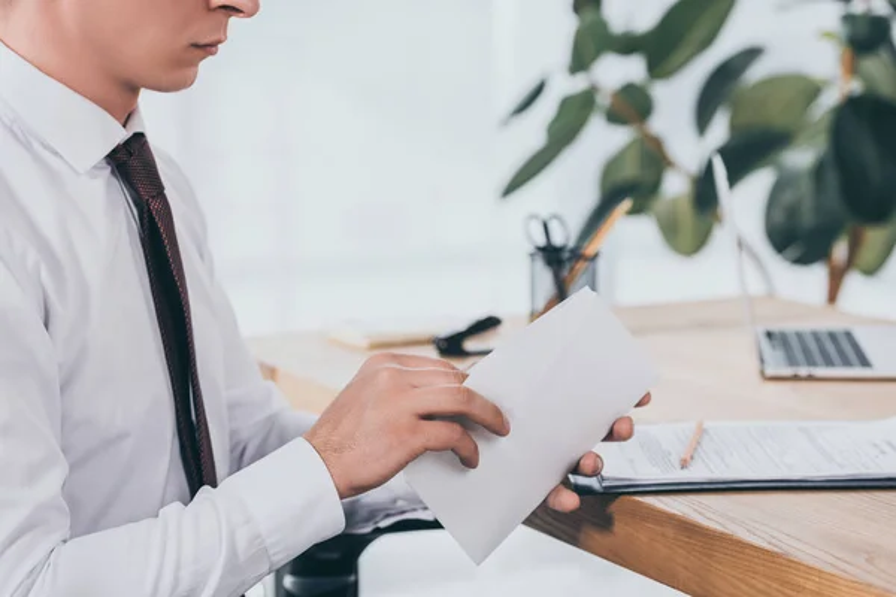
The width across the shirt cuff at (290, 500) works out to 0.3 ft.
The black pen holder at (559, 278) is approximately 0.2 ft in width.
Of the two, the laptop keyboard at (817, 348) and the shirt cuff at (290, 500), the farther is the laptop keyboard.
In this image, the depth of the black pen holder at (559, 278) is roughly 7.7 ft.
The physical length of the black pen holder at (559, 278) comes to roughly 0.3 ft.
